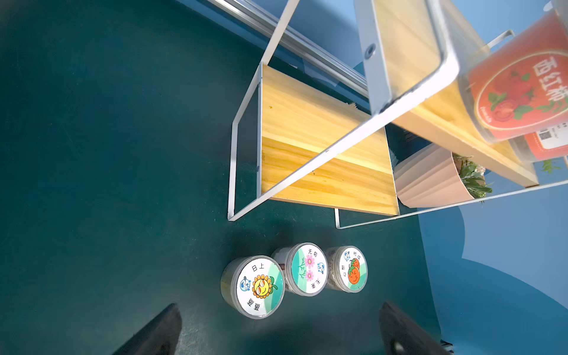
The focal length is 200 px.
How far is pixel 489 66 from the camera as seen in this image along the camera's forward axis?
0.492 ft

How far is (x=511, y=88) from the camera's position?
13.8 cm

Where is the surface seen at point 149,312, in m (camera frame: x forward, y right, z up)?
(0.288, -0.191, -0.166)

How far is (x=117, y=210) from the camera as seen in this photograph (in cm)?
29.7

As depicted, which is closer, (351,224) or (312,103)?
(312,103)

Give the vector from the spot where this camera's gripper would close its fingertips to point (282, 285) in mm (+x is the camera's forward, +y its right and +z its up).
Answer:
(213, 2, -87)

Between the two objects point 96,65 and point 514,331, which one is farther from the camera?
point 514,331

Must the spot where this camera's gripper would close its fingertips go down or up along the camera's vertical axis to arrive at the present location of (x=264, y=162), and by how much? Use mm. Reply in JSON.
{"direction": "up", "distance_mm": 84}

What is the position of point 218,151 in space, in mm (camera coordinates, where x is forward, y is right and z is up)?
(394, -124, 71)

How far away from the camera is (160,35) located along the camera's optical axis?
39.2 centimetres

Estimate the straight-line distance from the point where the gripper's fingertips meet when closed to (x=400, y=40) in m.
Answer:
0.16

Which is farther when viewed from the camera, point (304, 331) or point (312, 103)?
point (304, 331)

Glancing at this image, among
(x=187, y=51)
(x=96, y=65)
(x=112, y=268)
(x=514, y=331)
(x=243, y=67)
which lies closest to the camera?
(x=112, y=268)

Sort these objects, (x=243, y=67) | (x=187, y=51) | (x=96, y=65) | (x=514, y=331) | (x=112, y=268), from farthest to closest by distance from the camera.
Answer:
(x=514, y=331), (x=243, y=67), (x=187, y=51), (x=96, y=65), (x=112, y=268)

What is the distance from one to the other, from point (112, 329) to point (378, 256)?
57.5 cm

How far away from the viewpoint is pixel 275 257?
372mm

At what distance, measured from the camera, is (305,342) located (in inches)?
15.53

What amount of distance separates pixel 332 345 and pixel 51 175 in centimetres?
55.6

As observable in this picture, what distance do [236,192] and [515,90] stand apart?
36.4cm

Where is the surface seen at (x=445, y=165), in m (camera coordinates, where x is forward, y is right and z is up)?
(0.513, 0.425, 0.061)

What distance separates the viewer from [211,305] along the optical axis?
32.9 centimetres

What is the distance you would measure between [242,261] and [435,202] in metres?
0.58

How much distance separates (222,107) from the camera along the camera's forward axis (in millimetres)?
421

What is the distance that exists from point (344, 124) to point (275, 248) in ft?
0.86

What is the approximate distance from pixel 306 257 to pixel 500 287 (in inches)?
24.35

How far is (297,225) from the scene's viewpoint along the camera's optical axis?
0.45 metres

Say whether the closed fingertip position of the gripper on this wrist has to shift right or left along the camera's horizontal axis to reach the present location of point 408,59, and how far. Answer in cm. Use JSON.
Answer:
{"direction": "right", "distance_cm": 7.7}
